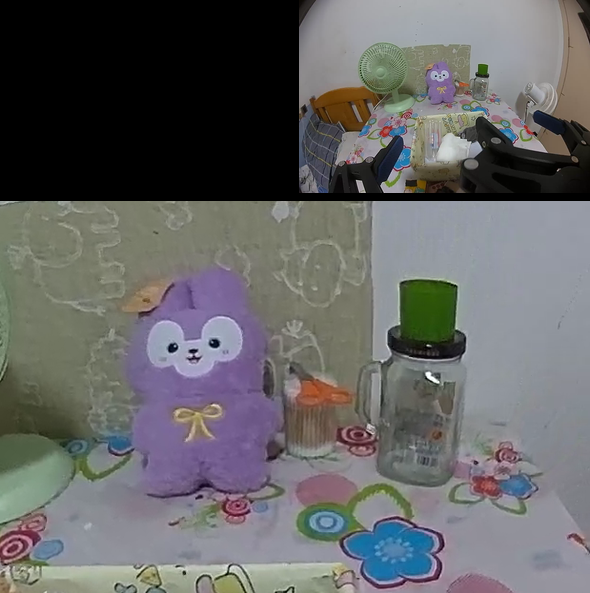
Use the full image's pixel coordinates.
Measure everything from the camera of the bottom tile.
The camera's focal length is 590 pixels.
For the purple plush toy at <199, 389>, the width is 0.124 m.
